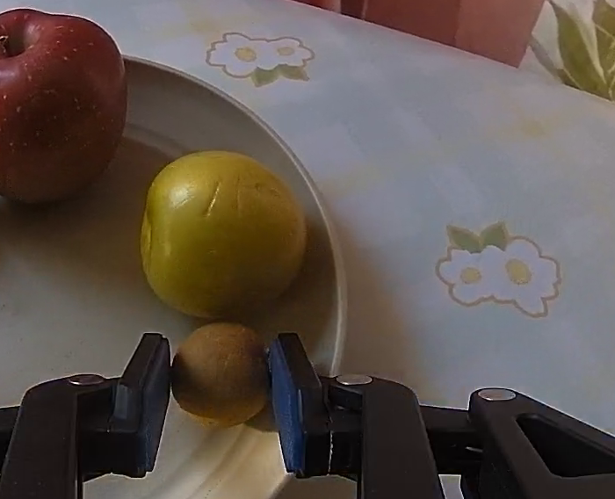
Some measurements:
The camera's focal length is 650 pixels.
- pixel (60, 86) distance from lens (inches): 7
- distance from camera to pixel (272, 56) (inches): 11
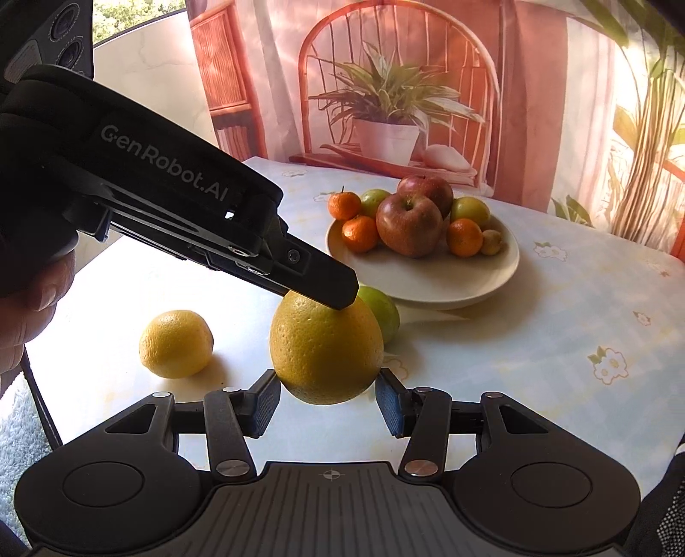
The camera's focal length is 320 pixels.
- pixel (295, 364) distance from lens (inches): 5
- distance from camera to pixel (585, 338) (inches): 8
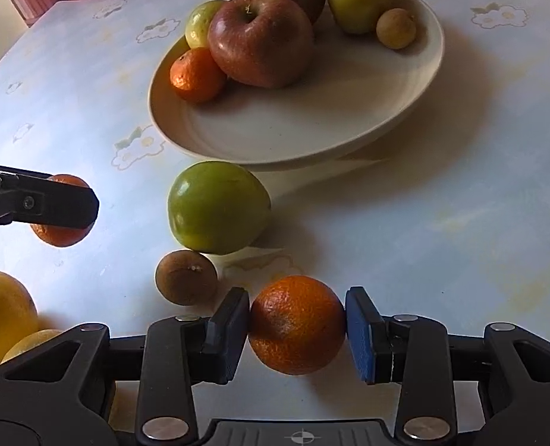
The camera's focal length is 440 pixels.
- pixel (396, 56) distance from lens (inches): 11
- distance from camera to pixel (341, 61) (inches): 11
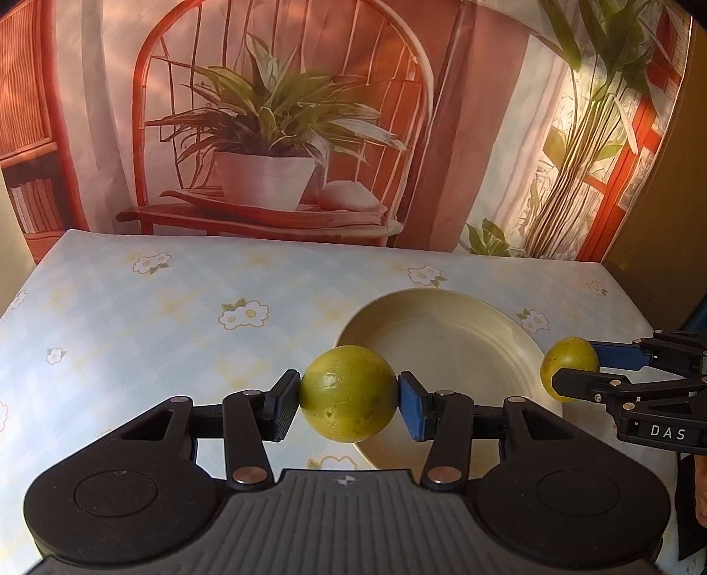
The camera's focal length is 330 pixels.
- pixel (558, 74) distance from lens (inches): 13
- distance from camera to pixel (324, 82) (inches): 13
